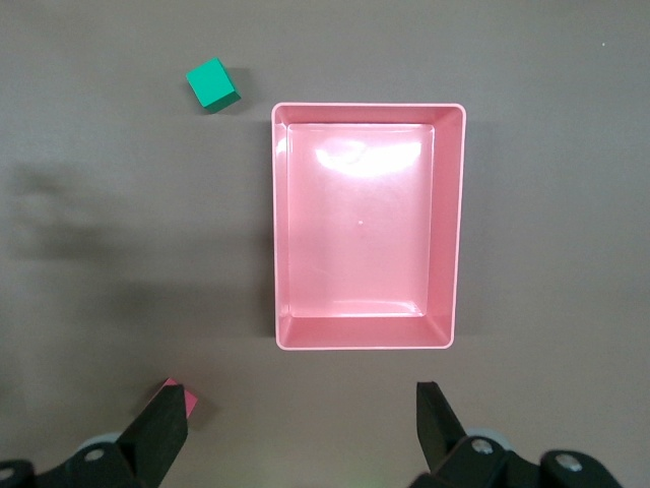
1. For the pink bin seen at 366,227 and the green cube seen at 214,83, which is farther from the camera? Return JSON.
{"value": "pink bin"}
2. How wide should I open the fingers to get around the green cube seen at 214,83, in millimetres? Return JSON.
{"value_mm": 52}
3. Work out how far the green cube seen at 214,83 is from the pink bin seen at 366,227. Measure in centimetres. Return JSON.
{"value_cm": 29.3}
